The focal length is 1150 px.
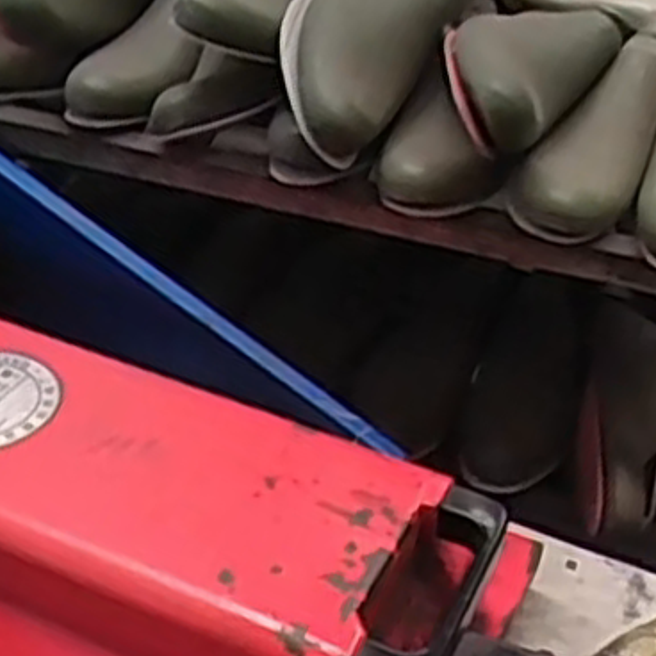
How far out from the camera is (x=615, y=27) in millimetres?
899

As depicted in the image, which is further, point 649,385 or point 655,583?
point 649,385

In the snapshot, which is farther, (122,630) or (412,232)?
(412,232)

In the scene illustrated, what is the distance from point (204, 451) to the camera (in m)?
0.693

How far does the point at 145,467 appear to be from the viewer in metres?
0.685

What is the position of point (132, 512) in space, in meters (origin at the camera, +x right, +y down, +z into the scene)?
(-0.110, 0.104, 0.653)

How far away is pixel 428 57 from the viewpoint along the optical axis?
0.812 m

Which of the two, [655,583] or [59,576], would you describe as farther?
[655,583]

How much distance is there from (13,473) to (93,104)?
328 mm

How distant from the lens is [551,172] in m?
0.791

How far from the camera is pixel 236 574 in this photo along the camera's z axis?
0.615 metres

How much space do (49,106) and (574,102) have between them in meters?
0.418

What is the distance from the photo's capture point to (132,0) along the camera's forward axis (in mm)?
929

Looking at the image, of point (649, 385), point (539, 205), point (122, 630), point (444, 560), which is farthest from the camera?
point (649, 385)

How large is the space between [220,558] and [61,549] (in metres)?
0.089

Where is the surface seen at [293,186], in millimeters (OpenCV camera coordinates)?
(-26, -105, 844)

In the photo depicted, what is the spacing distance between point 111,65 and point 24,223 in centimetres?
14.3

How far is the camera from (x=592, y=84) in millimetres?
862

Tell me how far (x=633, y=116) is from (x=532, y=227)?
5.44 inches

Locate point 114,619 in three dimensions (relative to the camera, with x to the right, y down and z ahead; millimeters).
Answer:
(-115, 157, 628)

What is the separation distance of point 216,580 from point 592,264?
1.170ft

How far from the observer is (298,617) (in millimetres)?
596

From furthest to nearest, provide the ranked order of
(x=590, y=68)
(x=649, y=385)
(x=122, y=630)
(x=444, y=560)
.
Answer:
(x=649, y=385) → (x=590, y=68) → (x=444, y=560) → (x=122, y=630)
